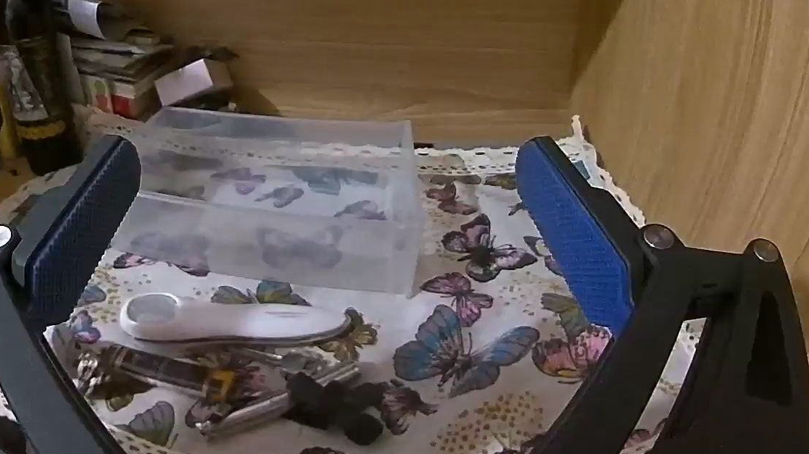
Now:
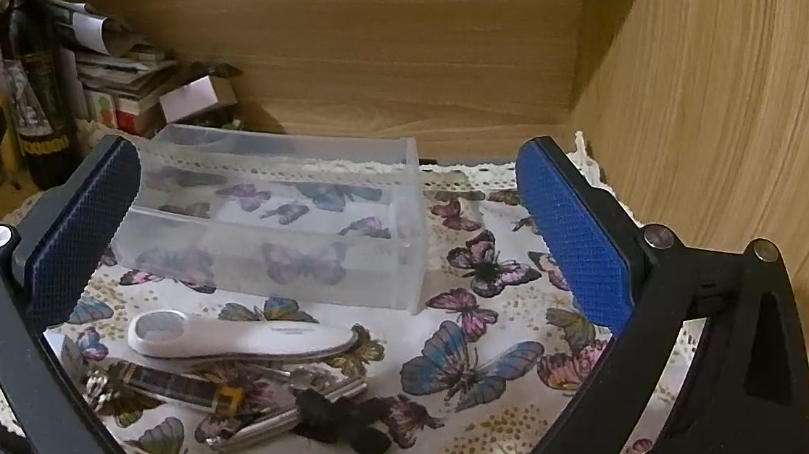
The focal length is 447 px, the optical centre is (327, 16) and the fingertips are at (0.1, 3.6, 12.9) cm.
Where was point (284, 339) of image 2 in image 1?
[277, 323]
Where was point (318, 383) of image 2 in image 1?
[310, 367]
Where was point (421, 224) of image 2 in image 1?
[417, 208]
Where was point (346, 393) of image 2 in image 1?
[338, 378]
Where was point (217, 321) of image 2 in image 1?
[210, 304]
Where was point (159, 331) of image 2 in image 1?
[152, 314]
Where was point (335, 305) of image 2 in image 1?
[329, 289]
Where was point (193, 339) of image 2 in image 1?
[186, 322]
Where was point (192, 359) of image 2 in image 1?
[185, 342]
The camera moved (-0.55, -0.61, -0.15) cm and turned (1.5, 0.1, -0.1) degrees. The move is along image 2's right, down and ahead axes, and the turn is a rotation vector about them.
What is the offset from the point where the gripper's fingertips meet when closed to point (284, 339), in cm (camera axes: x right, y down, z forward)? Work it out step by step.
Same point in image 1: (277, 323)
Lens distortion: too large to triangulate
Estimated depth ≈ 23.4 cm
Right of the camera ≈ -2.8 cm
Down from the camera ≈ 21.1 cm
From the fingertips = (right, down, depth) - fingertips = (-2.8, 21.1, 23.4) - (0.1, 3.6, 12.9) = (-2.9, 17.5, 10.5) cm
Would the fingertips close on that exact spot? no
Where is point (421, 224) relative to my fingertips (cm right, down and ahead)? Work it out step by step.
Same point in image 1: (417, 208)
Lens distortion: too large to triangulate
Estimated depth ≈ 29.0 cm
Right of the camera ≈ 6.7 cm
Down from the camera ≈ 14.9 cm
From the fingertips = (right, down, depth) - fingertips = (6.7, 14.9, 29.0) - (0.1, 3.6, 12.9) = (6.6, 11.3, 16.1) cm
Would the fingertips close on that exact spot? no
